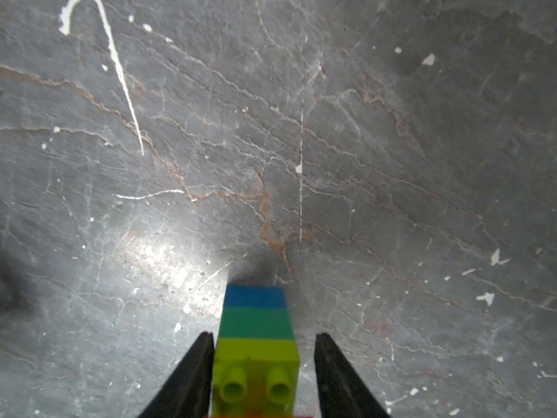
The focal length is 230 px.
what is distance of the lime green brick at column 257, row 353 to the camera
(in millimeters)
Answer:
roughly 85 millimetres
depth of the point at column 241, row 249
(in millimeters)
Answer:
roughly 119 millimetres
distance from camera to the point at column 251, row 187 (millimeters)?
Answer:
roughly 114 millimetres
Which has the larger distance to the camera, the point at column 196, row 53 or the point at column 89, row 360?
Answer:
the point at column 89, row 360
